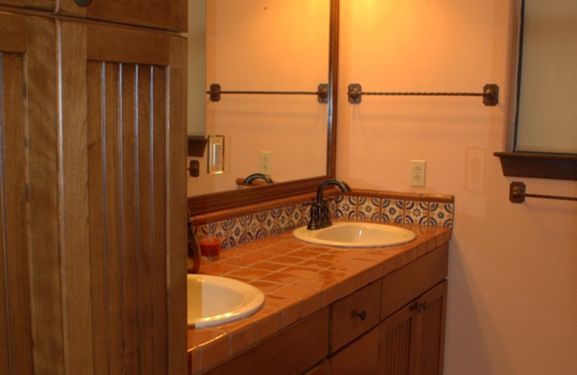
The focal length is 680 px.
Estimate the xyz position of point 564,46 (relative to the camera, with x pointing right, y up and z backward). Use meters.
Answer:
(0.94, 0.48, -2.30)

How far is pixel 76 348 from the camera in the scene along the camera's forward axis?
83 cm

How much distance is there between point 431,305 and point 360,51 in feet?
3.31

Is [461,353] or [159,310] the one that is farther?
[461,353]

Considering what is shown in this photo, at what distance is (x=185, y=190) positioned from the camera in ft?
3.16

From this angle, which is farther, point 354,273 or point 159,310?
point 354,273

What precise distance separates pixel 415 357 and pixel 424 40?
1.15 metres

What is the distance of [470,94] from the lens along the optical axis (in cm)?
244

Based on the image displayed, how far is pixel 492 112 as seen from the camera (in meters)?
2.42

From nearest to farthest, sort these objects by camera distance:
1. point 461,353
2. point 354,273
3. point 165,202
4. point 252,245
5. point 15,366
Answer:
point 15,366 → point 165,202 → point 354,273 → point 252,245 → point 461,353

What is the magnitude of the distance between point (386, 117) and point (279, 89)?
459 mm

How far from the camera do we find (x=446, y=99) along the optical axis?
2.50 metres

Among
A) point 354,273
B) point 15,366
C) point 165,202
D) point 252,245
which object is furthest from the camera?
point 252,245

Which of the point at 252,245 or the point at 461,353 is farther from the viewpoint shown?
the point at 461,353

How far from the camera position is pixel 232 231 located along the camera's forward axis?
2146 mm

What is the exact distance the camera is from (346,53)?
2680 millimetres

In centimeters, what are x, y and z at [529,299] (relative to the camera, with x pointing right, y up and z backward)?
(87, -41, -244)

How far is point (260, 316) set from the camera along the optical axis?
1.41 meters

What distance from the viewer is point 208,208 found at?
6.75 ft

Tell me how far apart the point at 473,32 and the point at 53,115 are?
1972mm

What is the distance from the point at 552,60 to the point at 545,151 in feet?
1.04

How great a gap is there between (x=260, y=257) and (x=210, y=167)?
0.31m

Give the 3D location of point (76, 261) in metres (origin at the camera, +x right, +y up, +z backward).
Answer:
(-0.26, -0.09, -0.82)
